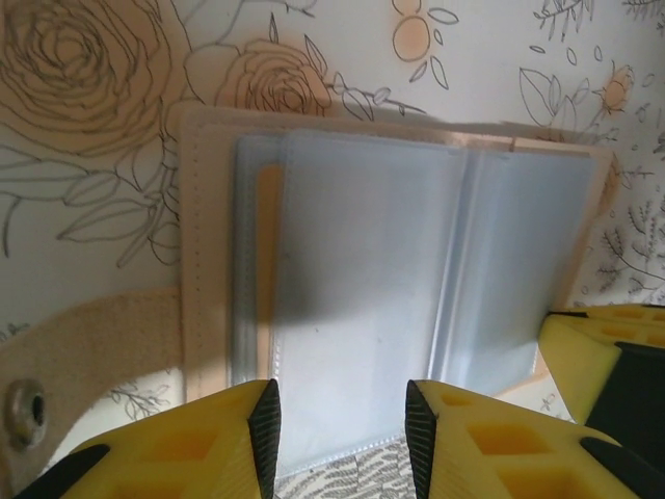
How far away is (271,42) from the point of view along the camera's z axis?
9.2 centimetres

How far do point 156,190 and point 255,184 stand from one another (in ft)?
0.071

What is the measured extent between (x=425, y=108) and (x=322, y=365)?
3.16 inches

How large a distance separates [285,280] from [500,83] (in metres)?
0.093

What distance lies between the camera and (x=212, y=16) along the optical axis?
0.085m

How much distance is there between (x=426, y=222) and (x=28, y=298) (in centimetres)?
9.9

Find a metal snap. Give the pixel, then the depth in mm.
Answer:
(26,411), 84 mm

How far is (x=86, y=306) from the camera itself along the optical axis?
8.8 cm

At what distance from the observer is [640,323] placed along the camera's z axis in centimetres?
14.7

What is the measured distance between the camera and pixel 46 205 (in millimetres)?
80

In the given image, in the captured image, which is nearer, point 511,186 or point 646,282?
point 511,186

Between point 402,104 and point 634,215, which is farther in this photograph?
point 634,215

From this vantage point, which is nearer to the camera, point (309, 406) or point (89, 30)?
point (89, 30)

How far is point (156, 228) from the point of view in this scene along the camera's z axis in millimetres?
91

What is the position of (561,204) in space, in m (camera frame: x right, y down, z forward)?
(0.086, -0.018, 0.154)

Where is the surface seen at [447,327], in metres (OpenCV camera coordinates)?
(0.038, 0.026, 0.137)

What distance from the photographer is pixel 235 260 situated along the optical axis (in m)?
0.100

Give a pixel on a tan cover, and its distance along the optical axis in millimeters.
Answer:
(208, 250), 98 millimeters

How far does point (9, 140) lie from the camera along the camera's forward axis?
75mm
